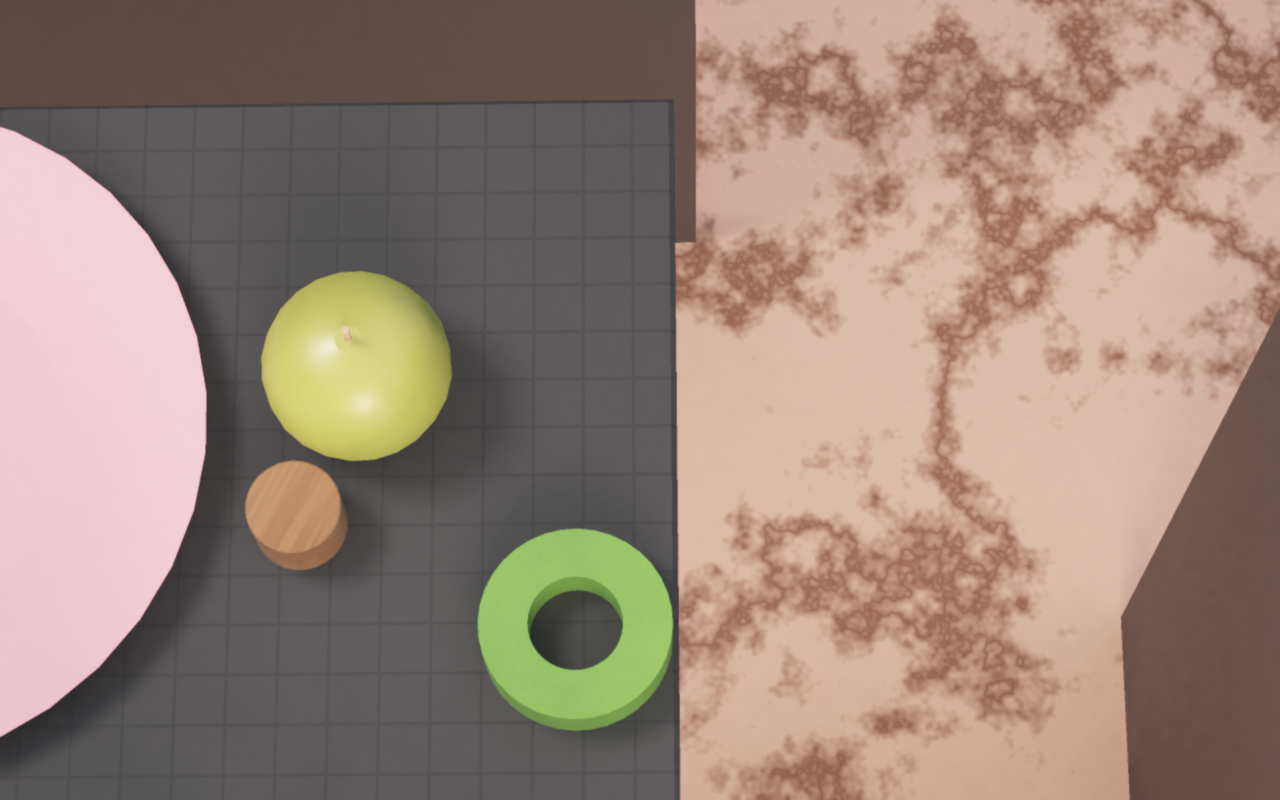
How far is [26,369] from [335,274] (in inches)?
4.67

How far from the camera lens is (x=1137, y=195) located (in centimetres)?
208.6

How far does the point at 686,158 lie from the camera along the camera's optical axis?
1945mm

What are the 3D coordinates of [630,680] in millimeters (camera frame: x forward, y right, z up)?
(1119, -3, -93)

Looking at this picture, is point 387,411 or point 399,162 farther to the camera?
point 399,162

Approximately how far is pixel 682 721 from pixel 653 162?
847mm

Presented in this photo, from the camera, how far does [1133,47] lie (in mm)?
2115

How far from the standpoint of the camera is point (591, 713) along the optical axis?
1115 millimetres

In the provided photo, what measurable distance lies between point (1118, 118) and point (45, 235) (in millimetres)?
1061

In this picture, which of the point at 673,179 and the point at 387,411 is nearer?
the point at 387,411

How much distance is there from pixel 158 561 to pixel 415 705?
0.099 m

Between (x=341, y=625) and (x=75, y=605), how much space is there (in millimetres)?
89

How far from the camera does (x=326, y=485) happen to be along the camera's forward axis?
3.722 feet

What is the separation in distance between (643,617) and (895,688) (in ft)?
2.924

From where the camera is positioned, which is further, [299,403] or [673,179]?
[673,179]

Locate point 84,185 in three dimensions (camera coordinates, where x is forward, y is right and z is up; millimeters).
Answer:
(1174, -193, 75)

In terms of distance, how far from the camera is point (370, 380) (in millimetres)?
1112

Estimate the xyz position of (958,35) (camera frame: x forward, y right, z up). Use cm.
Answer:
(212.0, 20.0, 22.8)

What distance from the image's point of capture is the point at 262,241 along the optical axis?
118.6 cm

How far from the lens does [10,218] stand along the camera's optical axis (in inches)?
46.38

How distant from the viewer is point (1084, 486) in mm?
2032
